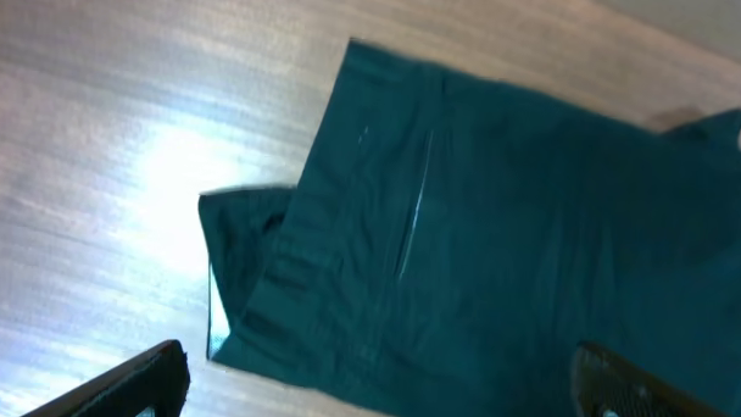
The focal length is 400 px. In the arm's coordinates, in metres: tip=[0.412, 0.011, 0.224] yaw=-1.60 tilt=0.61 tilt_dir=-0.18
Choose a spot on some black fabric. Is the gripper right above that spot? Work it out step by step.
Black fabric: at (499, 229)
Going straight down, the gripper lands at: (349, 303)
Error right in the picture ≈ 0.129 m
Error up in the picture ≈ 0.064 m
Picture right, in the arm's axes = (cos(yaw), sin(yaw)) = (cos(-1.60), sin(-1.60)) = (-0.029, -1.000)
Picture up, in the arm's axes = (-sin(yaw), cos(yaw)) = (1.000, -0.029)
Move = error right * picture right + error up * picture up = 0.129 * (-0.029, -1.000) + 0.064 * (1.000, -0.029) = (0.060, -0.131) m
Target = tip + move = (0.412, 0.011) + (0.060, -0.131) = (0.472, -0.120) m
Length of the move = sqrt(0.060^2 + (-0.131)^2) = 0.144 m
Lined up (within 0.02 m)? 0.144 >= 0.02, so no
